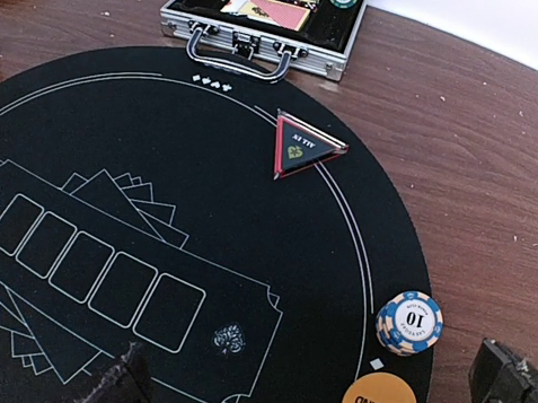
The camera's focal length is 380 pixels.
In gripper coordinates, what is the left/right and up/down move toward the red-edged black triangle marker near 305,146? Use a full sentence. It's 0.6 centimetres to the left and 2.2 centimetres down in the gripper's frame.
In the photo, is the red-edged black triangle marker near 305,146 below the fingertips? No.
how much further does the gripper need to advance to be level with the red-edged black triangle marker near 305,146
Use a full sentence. Along the tool axis, the red-edged black triangle marker near 305,146 sits beyond the tool tip by 23.0 centimetres.
